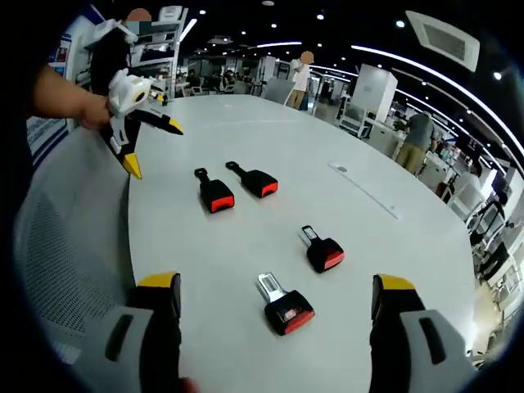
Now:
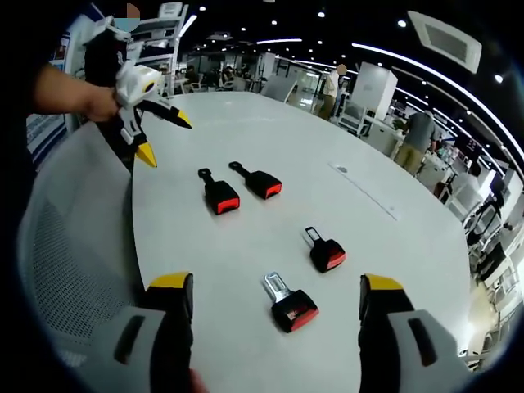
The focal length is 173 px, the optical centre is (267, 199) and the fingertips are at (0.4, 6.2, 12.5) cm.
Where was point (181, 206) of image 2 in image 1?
[175, 206]
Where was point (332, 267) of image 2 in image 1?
[329, 267]
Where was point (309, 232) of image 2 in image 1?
[305, 231]
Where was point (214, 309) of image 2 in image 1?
[205, 310]
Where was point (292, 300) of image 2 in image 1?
[286, 300]
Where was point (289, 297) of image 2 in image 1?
[283, 298]
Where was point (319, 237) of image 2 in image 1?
[316, 235]
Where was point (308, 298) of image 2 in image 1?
[303, 299]
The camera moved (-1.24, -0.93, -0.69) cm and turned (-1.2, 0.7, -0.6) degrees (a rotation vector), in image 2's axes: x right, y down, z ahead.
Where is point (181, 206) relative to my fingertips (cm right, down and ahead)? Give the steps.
In image 1: (175, 206)
Lens distortion: small
With the camera's turn undone = (175, 206) rotated by (1.2, -0.7, 0.6) degrees = (172, 201)
Shift in x = 172 - 181 = -9 px, too small to triangulate
Estimated depth: about 30.3 cm
Right of the camera: about -16.5 cm
Down from the camera: about 1.4 cm
From the fingertips = (right, down, depth) - fingertips = (-16.5, 1.4, 30.3) - (0.4, 6.2, 12.5) = (-16.9, -4.8, 17.8) cm
Would closing now pinch that exact spot? no
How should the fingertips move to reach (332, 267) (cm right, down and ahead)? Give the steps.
In image 1: (329, 267)
Lens distortion: too large to triangulate
Estimated depth: about 24.5 cm
Right of the camera: about 10.2 cm
Down from the camera: about 10.7 cm
From the fingertips = (right, down, depth) - fingertips = (10.2, 10.7, 24.5) - (0.4, 6.2, 12.5) = (9.8, 4.5, 12.0) cm
Would closing now pinch that exact spot? no
